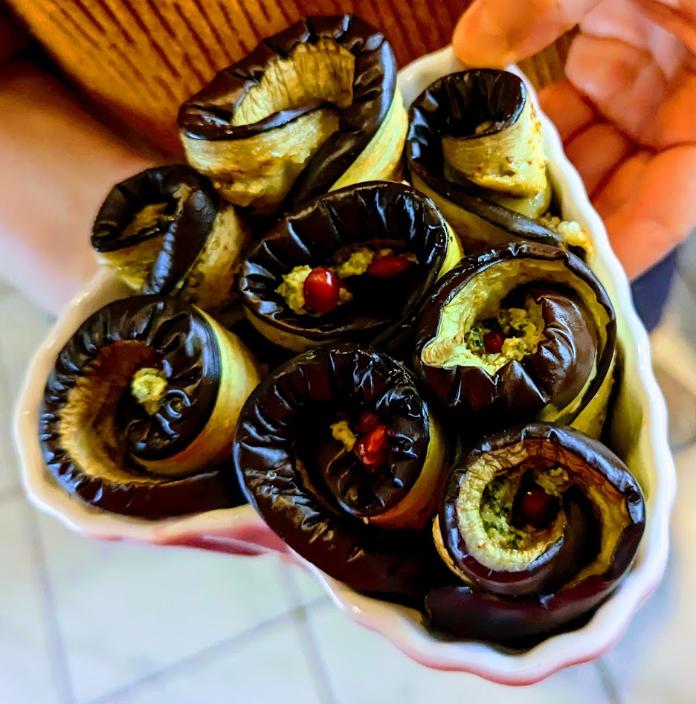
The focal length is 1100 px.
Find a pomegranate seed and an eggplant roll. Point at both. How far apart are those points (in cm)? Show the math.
Pomegranate seed: pixel (372, 448), depth ≈ 23.2 cm
Eggplant roll: pixel (344, 466), depth ≈ 23.9 cm
Offset across the image ≈ 0.7 cm
Depth offset = 23.9 - 23.2 = 0.7 cm
Distance = √(offset across the image² + depth offset²) = √(0.7² + 0.7²) = 1.0 cm
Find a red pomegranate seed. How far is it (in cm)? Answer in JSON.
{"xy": [321, 290], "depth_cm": 25.1}
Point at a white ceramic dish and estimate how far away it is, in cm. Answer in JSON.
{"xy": [384, 615], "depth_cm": 23.4}
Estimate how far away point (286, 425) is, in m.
0.239
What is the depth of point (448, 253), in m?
0.245
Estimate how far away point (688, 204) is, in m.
0.334
